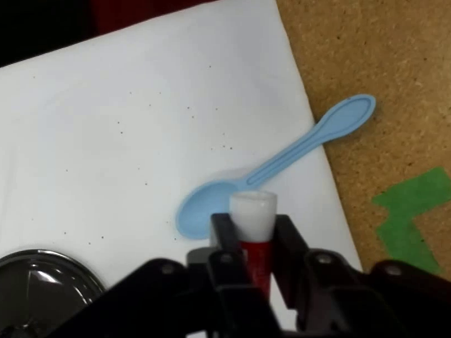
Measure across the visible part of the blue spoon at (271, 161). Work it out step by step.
Actual span ≈ 14.7 cm
Edges: (178, 230), (364, 94)
Span in the image = √((364 − 178)² + (230 − 94)²) = 230 px
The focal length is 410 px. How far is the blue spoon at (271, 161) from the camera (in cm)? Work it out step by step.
Depth = focal length × actual span ÷ span in the image = 410 × 14.7 ÷ 230 = 26.2 cm
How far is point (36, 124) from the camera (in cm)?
30.3
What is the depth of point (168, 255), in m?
0.285
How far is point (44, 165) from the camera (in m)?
0.302
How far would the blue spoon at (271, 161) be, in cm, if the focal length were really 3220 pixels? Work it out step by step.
Depth = focal length × actual span ÷ span in the image = 3220 × 14.7 ÷ 230 = 205.8 cm
